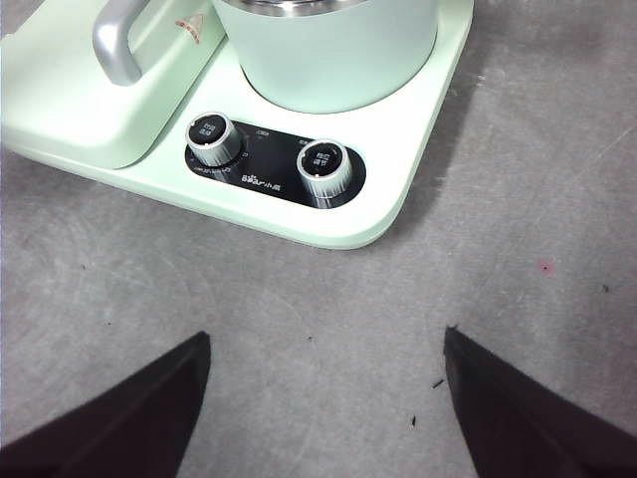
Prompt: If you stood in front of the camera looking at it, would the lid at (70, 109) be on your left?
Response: no

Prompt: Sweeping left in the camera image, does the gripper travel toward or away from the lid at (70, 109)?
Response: toward

